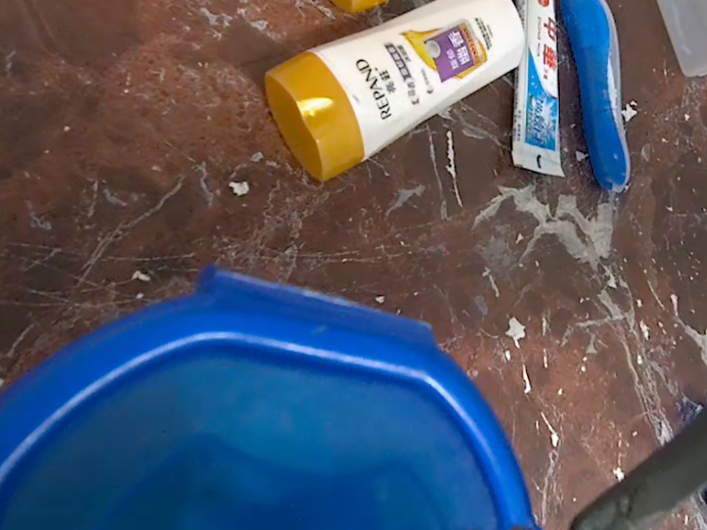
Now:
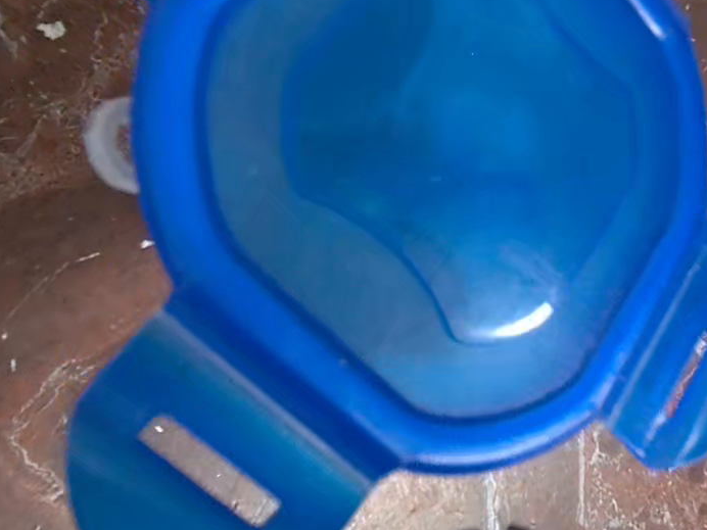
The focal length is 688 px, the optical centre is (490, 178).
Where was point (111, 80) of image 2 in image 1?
[275, 234]
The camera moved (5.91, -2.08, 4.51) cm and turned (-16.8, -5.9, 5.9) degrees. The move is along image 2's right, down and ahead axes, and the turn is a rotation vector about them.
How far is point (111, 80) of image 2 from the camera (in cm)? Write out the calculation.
Same point in image 1: (275, 234)
Lens distortion: small
With the camera's turn undone = (275, 234) rotated by (16.8, 5.9, -5.9) degrees = (345, 50)
Disparity in x = 345 − 111 = 234 px
Pixels from centre = 345 − 490 = -145 px
Depth = (focal length × move right − pixels from centre × move ahead) / disparity = (688 × 5.91 − (-145) × 4.51) / 234 = (4066.08 − (-653.95)) / 234 = 4720.03 / 234 = 20.2 cm
